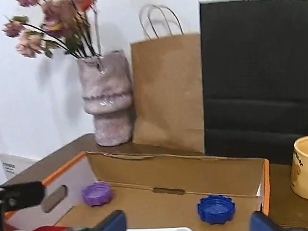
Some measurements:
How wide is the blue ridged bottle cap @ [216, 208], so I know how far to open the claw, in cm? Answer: It measures about 5.3cm.
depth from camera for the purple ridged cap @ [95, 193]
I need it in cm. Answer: About 43.1cm from the camera.
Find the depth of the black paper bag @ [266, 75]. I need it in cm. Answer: Looks like 46.7cm.
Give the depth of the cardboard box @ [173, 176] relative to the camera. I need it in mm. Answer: It's roughly 443mm from the lens.
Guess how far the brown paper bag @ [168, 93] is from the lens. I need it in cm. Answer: 60.1cm.
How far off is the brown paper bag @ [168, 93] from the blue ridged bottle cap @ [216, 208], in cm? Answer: It's about 32.6cm.
